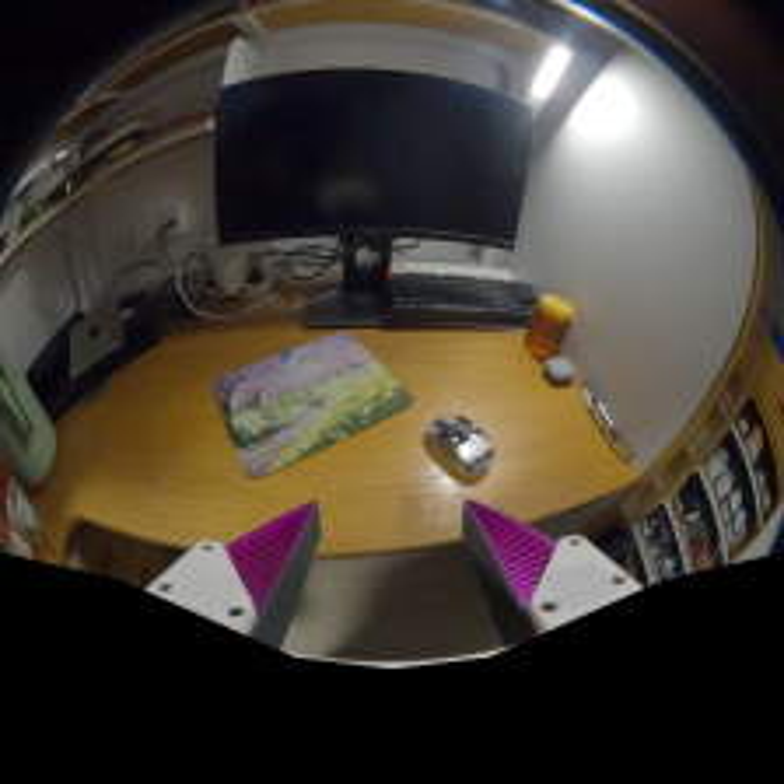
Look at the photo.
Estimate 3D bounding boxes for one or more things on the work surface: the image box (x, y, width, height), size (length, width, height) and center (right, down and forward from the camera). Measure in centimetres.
computer mouse: [424, 413, 70, 63], [9.4, 5.4, 3.1], [9.0, 7.1, 38.9] cm

